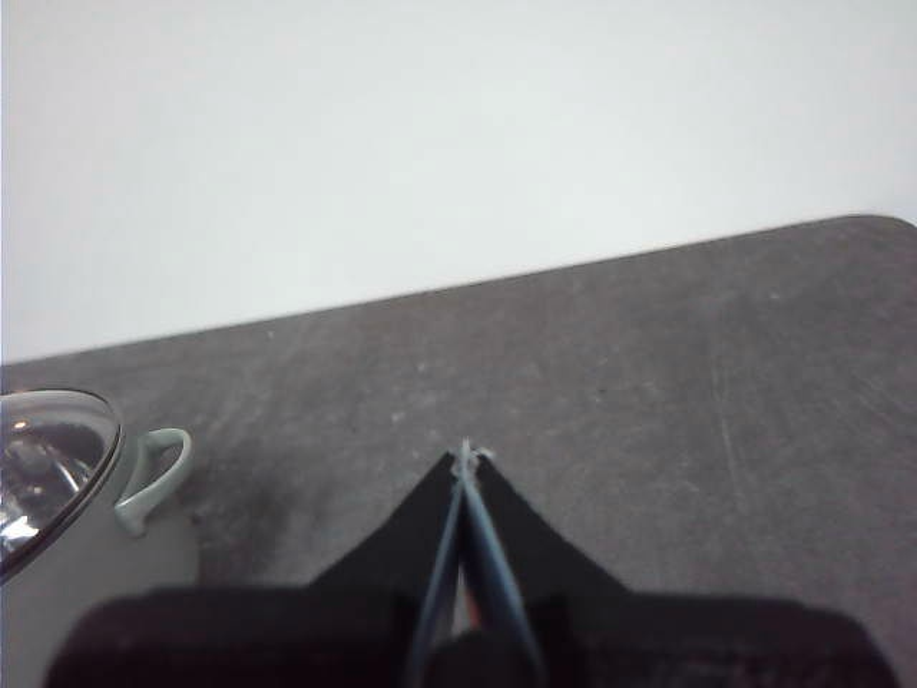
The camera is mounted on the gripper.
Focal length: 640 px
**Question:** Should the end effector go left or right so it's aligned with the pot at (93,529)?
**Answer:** left

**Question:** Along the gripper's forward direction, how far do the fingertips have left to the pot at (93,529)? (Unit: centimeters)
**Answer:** approximately 16.6 cm

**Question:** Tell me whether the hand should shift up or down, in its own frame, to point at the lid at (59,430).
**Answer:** down

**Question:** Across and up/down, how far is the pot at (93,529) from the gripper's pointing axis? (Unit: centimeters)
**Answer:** 19.6 cm left / 14.2 cm down

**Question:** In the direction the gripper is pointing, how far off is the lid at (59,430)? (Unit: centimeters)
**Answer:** approximately 27.0 cm

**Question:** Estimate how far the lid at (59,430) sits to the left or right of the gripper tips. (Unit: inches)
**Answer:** 10.8 in left

